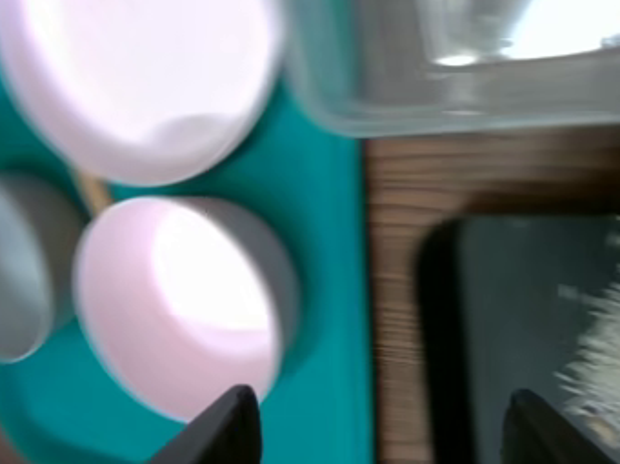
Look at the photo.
Q1. How much should the claw move across and up or down to aim at the white dish @ (131,8)?
(A) 5.1 inches left, 1.4 inches up
(B) 5.1 inches left, 1.4 inches down
(C) 5.1 inches right, 1.4 inches down
(D) 5.1 inches right, 1.4 inches up
A1. (A)

Q2. lateral offset of the teal tray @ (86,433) from the gripper fingers?
(A) 8.2 inches right
(B) 8.2 inches left
A2. (B)

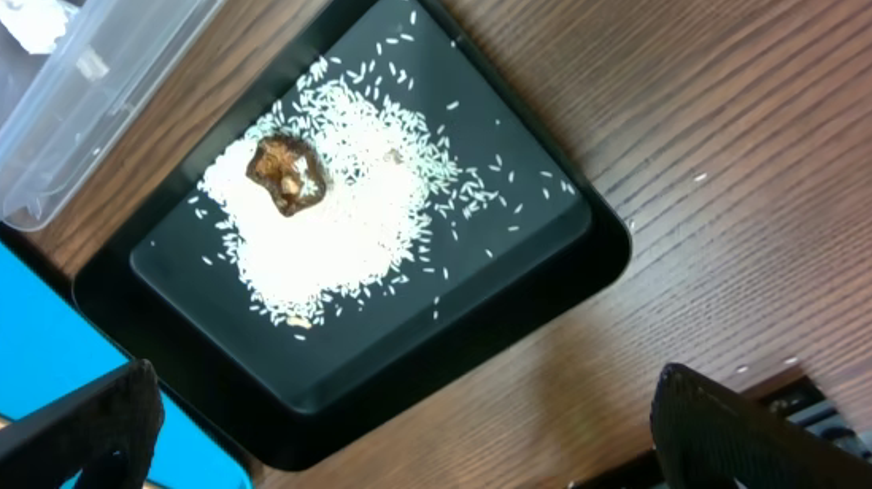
Q3. How much should the claw move across and up or down to aim at the black tray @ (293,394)?
(A) 3.1 inches left, 7.9 inches up
(B) 3.1 inches left, 7.9 inches down
(C) 3.1 inches right, 7.9 inches up
(D) 3.1 inches right, 7.9 inches down
A3. (B)

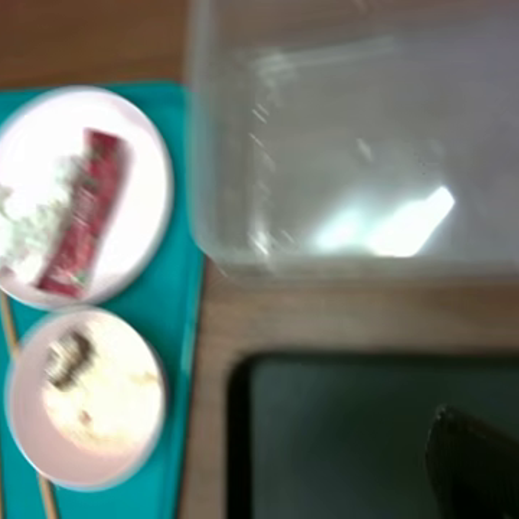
Q4. How much should the claw move across and up or down to aim at the chopstick @ (46,495)?
(A) 4.9 inches left, 9.8 inches down
(B) 4.9 inches right, 9.8 inches up
(C) 4.9 inches left, 9.8 inches up
(D) 4.9 inches right, 9.8 inches down
A4. (A)

